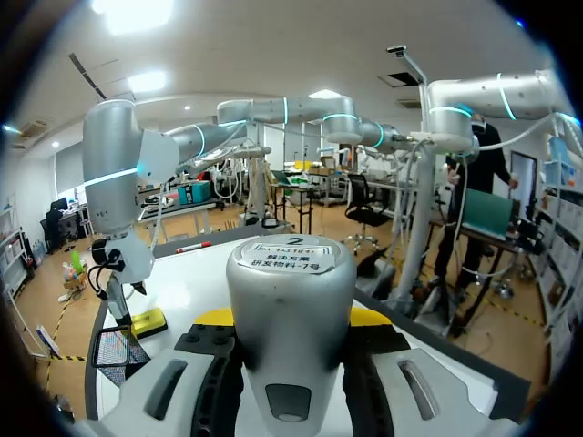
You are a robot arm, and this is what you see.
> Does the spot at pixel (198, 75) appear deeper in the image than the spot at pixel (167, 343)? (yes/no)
Yes.
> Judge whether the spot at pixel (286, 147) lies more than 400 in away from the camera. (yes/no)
No.
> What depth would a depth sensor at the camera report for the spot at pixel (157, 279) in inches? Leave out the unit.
17.5
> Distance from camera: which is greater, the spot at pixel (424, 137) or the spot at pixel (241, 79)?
spot at pixel (241, 79)
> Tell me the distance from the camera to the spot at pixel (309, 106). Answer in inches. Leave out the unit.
22.9
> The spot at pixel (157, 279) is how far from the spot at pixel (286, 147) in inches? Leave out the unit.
198.4
